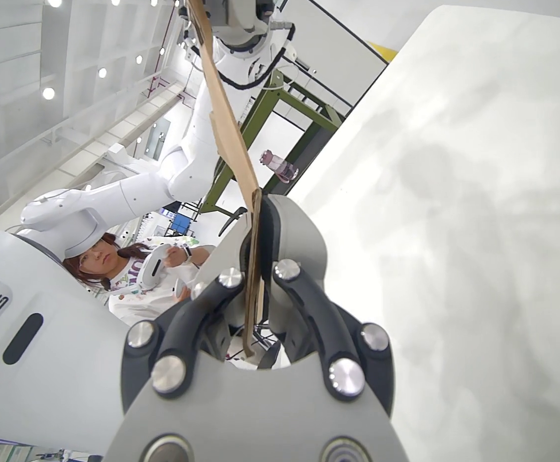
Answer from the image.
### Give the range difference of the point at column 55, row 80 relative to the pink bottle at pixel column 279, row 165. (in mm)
2515 mm.

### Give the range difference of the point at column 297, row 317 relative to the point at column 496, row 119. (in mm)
-167 mm.

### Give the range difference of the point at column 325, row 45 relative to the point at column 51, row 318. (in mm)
926 mm.

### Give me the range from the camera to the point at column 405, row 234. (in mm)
313 mm.

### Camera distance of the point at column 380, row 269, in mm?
333 mm.

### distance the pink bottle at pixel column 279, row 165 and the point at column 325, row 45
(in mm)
825 mm.

